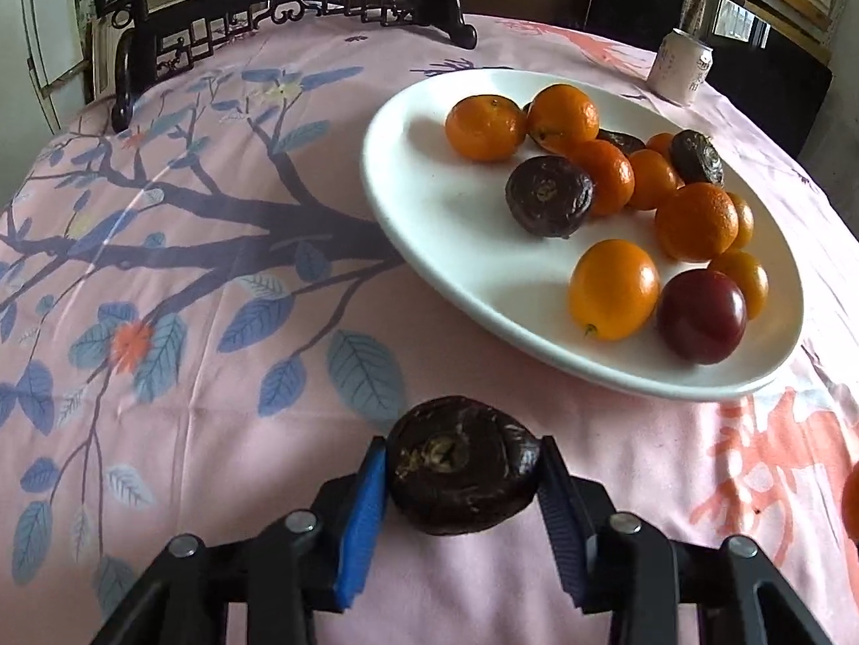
- narrower than 0.025 m, the dark fruit at <462, 463>?
A. No
B. Yes
- A
- Given the white plate at <441, 206> and the orange at <613, 290>, return the one closer to the camera.
A. the white plate
B. the orange
- B
